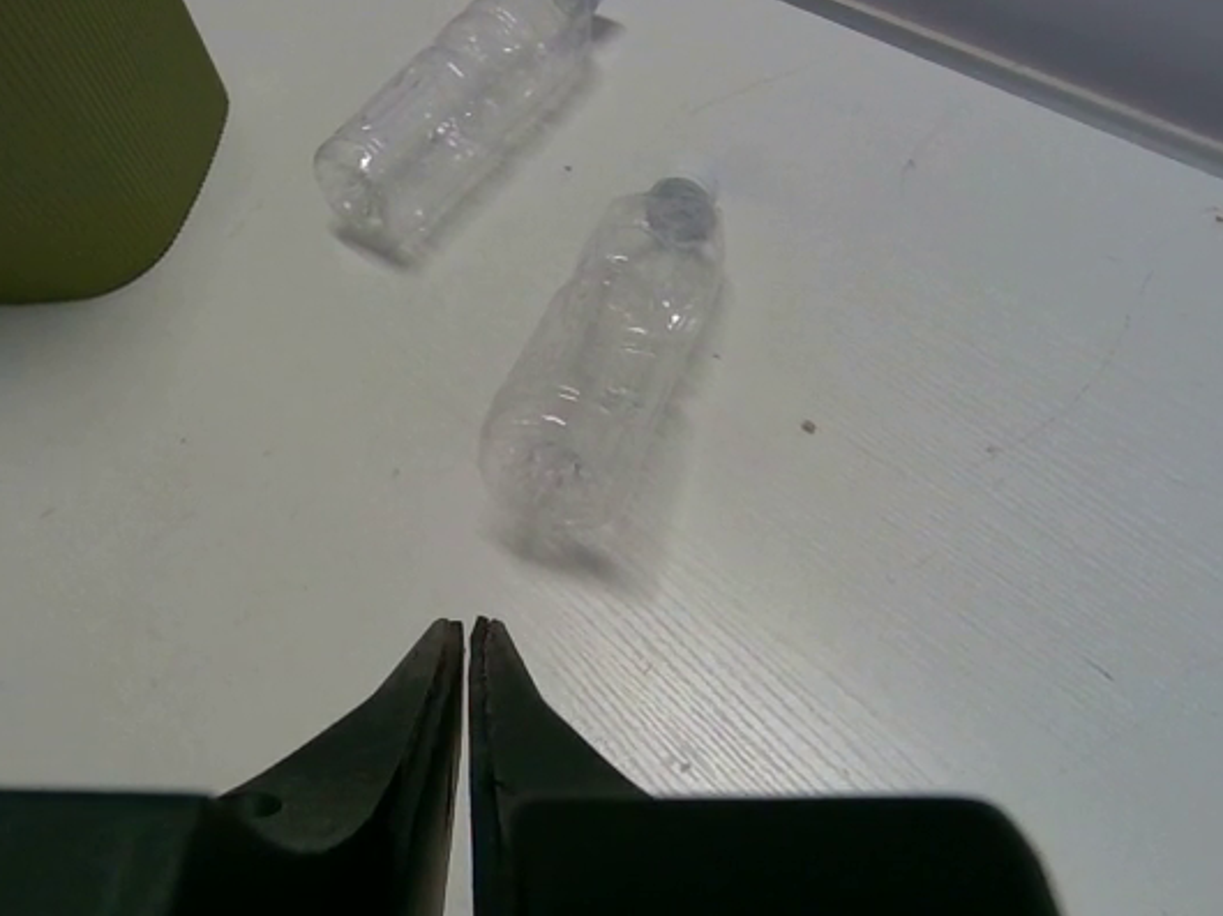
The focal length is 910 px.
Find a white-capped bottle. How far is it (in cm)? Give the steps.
Location: (400, 164)
Edges: (425, 49), (518, 136)
Apparent size = √((518 − 425)² + (136 − 49)²) = 127 px
Physical size ≈ 7.1 cm
Distance = focal length × physical size / apparent size = 910 × 7.1 / 127 = 50.9 cm
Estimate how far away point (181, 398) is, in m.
0.479
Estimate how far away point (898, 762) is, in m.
0.324
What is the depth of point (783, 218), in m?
0.445
